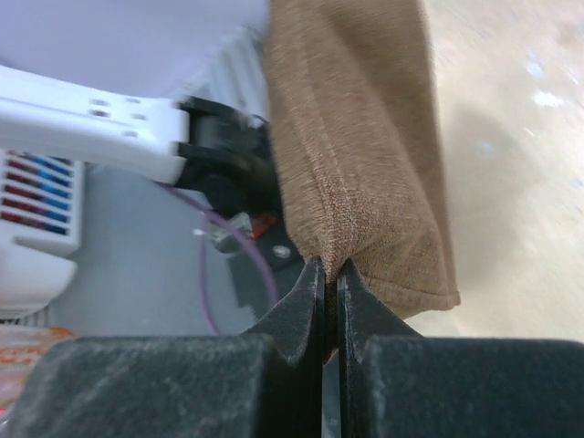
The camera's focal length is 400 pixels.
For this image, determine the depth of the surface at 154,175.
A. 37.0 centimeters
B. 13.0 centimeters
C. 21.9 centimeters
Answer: A
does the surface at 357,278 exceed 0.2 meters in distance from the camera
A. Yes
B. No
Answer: B
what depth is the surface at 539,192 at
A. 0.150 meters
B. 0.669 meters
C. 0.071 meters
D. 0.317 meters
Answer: D
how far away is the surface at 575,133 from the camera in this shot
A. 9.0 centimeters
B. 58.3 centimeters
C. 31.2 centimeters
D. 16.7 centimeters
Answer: C
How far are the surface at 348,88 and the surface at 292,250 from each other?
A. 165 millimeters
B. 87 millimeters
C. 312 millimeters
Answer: C
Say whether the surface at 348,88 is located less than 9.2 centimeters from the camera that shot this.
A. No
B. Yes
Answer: A
